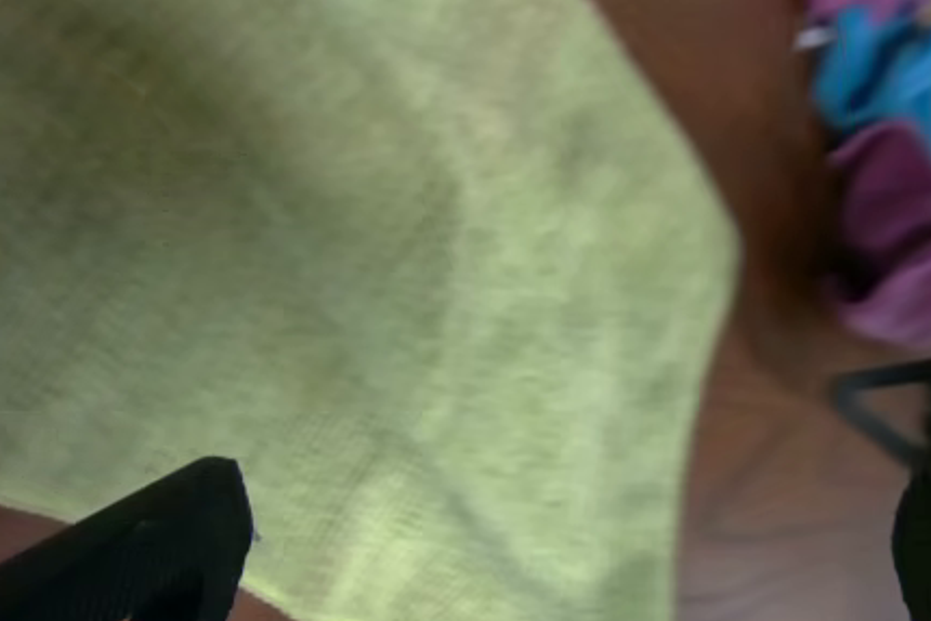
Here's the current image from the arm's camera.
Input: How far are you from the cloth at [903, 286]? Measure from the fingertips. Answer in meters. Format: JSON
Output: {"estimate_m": 0.397}
